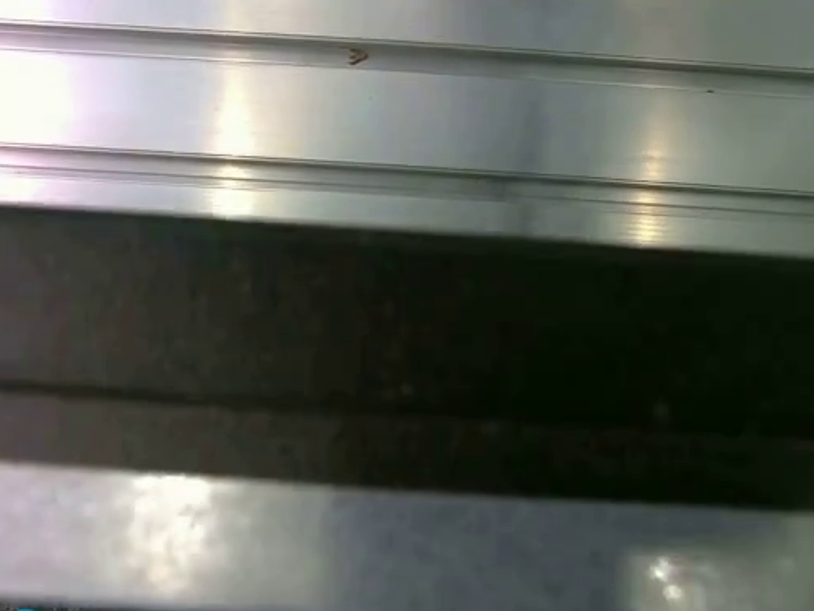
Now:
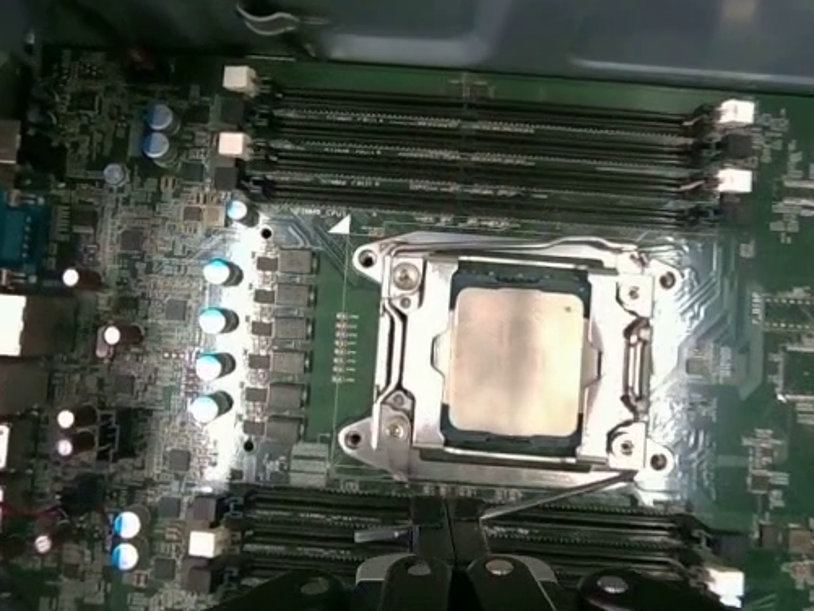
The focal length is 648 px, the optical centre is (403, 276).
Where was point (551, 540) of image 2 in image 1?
out of view
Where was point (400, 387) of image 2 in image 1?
out of view
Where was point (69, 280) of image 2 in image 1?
out of view
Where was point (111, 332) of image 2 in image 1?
out of view
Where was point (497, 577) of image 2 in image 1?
on the gripper
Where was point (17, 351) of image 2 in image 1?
out of view
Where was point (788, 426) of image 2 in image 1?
out of view
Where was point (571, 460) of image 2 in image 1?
out of view
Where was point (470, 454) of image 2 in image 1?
out of view
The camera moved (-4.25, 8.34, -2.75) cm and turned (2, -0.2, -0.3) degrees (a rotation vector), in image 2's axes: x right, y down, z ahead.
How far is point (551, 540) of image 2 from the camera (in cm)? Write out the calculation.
In image 1: out of view, so can't triangulate
Depth by eye: about 19.5 cm
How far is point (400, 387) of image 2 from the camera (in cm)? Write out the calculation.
In image 1: out of view, so can't triangulate
Depth by eye: about 19.6 cm
